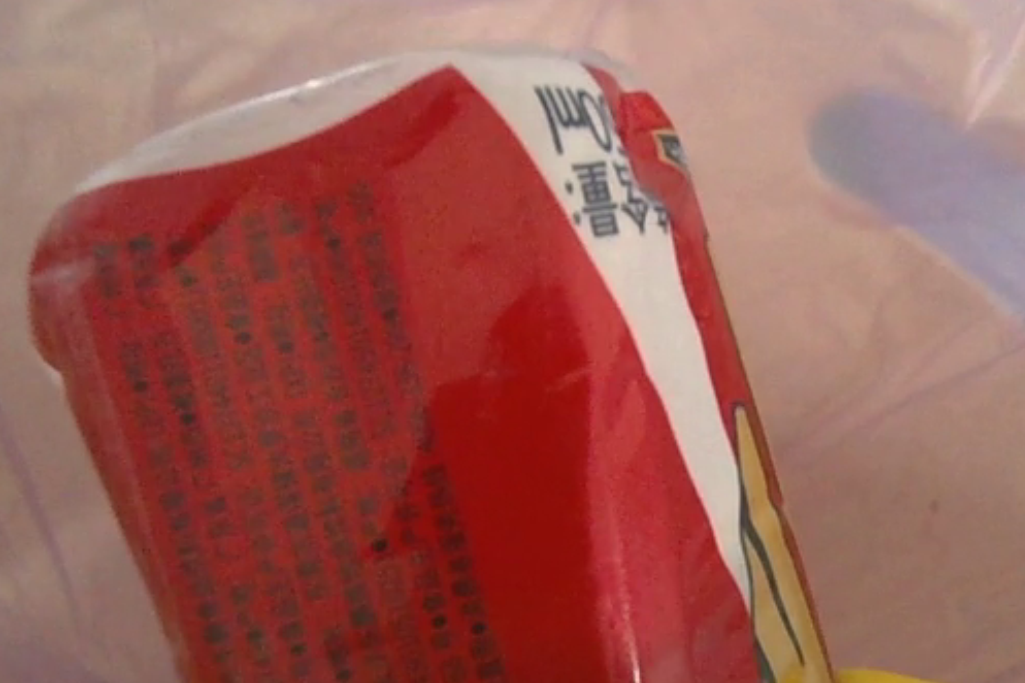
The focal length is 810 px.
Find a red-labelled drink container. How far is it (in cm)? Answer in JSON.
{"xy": [384, 331], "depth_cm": 5.3}
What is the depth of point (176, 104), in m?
0.14
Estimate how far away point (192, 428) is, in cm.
5.2
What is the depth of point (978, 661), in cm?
19.9
